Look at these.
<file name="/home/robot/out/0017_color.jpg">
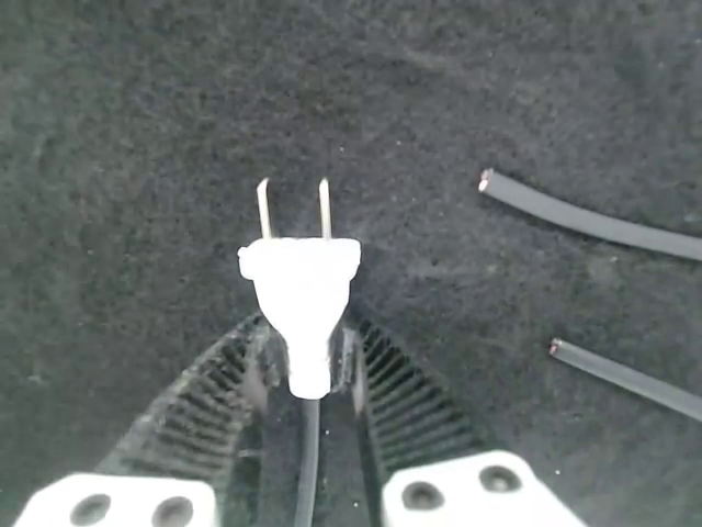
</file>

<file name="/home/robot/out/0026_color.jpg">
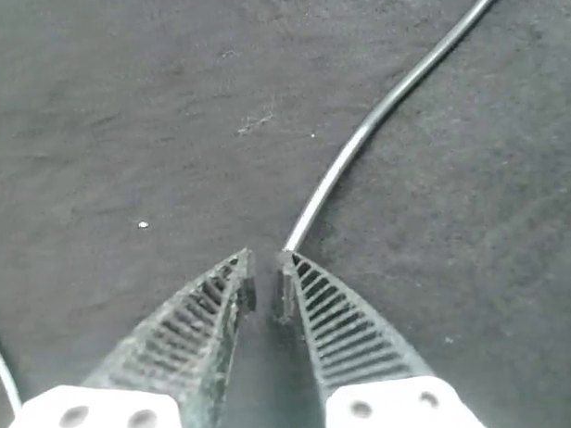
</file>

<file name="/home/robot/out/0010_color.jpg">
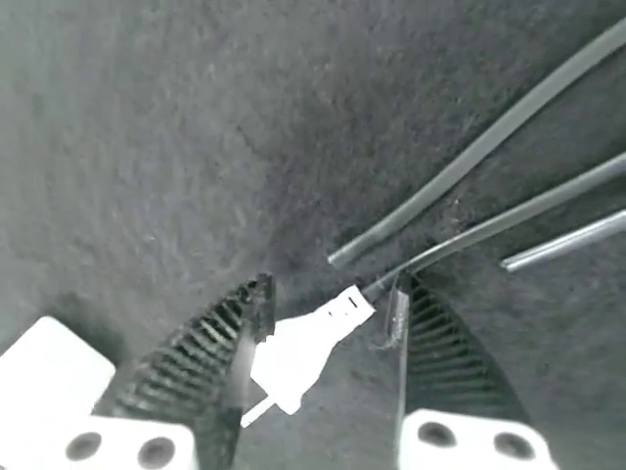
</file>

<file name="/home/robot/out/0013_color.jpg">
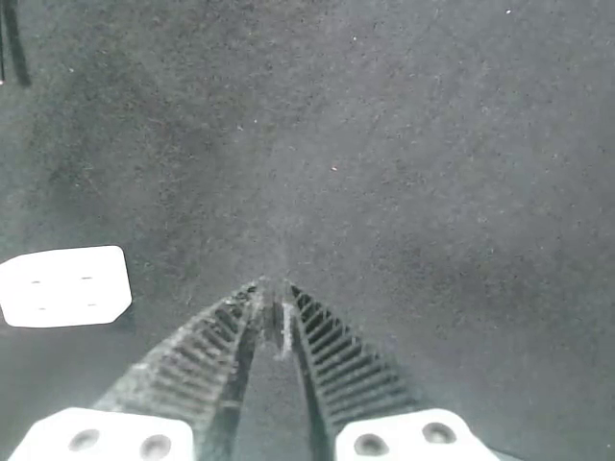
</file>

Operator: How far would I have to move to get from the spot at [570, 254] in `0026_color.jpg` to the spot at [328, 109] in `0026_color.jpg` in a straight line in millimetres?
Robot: 89
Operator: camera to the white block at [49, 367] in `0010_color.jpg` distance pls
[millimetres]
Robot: 138
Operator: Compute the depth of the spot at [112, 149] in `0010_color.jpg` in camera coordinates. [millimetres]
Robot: 119
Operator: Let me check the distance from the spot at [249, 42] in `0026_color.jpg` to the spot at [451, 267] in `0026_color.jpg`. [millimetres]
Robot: 107
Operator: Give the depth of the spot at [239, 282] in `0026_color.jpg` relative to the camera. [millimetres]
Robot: 112
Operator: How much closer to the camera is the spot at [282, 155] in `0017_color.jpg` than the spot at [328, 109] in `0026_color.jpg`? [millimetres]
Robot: 44
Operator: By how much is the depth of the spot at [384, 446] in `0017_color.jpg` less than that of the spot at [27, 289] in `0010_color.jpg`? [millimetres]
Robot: 59
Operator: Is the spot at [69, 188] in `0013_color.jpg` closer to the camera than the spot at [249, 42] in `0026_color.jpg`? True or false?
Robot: False.
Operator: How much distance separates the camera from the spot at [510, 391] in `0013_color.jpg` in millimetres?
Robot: 211
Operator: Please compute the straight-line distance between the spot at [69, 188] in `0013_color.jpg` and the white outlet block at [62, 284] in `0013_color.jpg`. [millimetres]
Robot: 45
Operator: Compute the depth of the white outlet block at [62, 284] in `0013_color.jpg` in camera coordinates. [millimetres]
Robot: 201
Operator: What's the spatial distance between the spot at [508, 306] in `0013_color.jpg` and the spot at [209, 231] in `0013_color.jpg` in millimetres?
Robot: 141
